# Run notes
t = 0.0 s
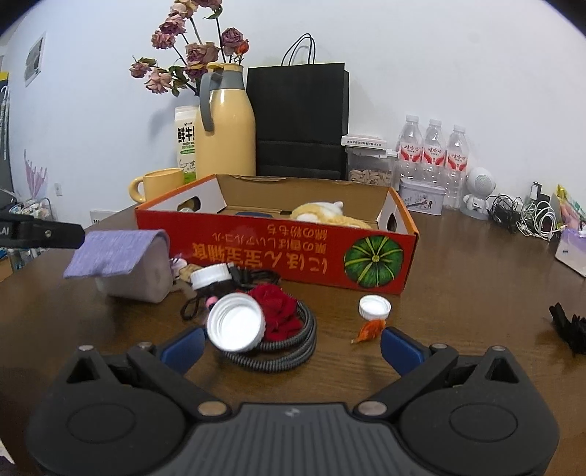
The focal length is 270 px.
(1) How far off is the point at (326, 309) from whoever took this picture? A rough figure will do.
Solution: about 25 cm
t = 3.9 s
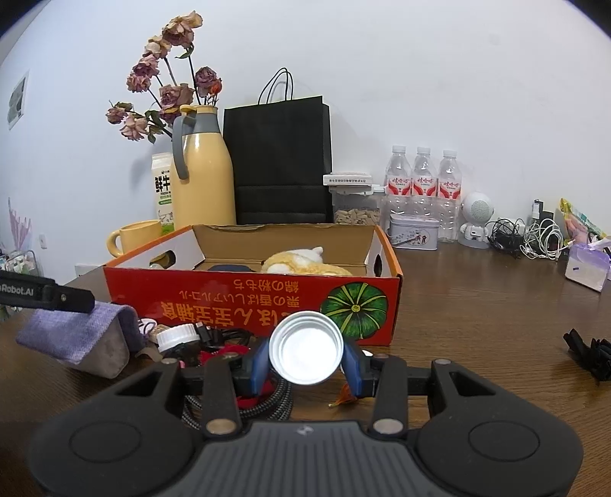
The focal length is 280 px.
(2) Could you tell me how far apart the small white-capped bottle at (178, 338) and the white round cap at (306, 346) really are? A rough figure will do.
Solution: about 14 cm
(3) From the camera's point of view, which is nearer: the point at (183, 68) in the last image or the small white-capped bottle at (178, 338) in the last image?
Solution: the small white-capped bottle at (178, 338) in the last image
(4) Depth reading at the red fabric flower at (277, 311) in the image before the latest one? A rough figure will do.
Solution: about 21 cm
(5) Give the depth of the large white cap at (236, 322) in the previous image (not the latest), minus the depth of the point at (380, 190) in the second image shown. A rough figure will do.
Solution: -36 cm
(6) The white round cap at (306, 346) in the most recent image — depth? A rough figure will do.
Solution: about 14 cm
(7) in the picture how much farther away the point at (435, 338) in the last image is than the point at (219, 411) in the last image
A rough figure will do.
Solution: about 20 cm
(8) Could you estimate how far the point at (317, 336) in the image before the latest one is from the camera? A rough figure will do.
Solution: about 22 cm
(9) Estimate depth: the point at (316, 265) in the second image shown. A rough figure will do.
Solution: about 28 cm
